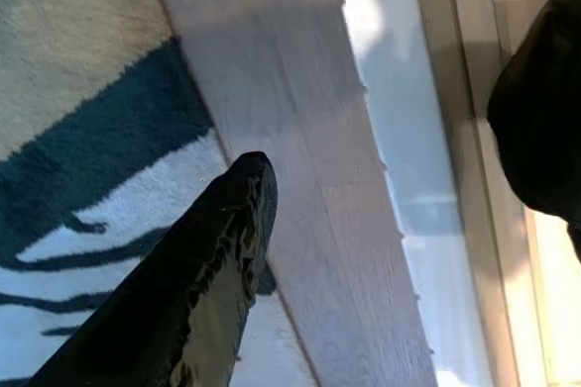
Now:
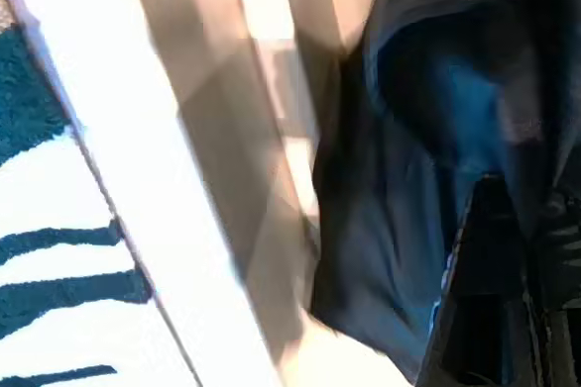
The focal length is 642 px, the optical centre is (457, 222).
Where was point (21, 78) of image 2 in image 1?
[175, 86]
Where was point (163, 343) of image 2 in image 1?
[283, 333]
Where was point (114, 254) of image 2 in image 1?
hidden
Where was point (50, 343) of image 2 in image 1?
hidden
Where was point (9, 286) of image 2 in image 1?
hidden
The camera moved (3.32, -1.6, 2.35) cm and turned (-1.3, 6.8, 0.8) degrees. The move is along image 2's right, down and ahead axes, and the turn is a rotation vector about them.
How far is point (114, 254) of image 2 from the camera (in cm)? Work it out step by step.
Match in image 1: hidden, so can't triangulate
Depth ≈ 63.1 cm
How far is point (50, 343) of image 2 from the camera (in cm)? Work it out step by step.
Match in image 1: hidden, so can't triangulate
Depth ≈ 68.3 cm
